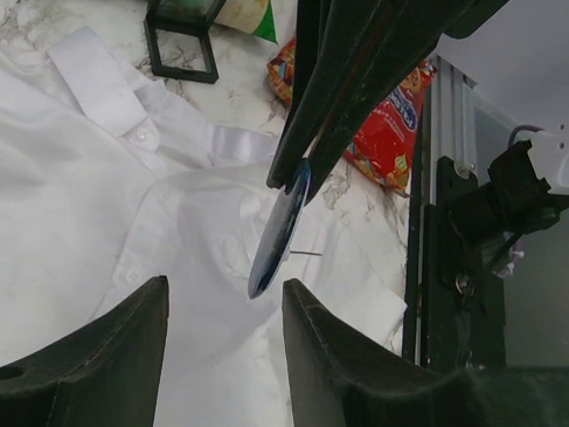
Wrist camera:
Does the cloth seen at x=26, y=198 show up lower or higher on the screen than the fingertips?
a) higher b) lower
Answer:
a
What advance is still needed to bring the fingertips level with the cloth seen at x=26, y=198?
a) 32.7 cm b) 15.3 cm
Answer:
b
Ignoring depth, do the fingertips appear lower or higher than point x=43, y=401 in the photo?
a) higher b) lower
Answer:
a
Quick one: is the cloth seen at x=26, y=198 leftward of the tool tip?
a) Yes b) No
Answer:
a
